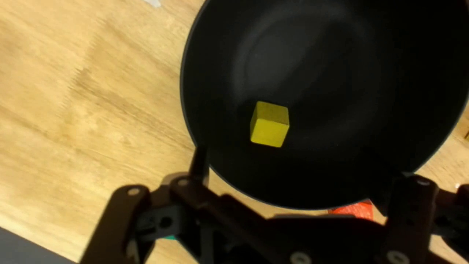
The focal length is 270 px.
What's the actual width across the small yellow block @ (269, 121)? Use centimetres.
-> 3.0 cm.
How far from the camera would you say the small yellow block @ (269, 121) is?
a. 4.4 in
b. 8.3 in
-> b
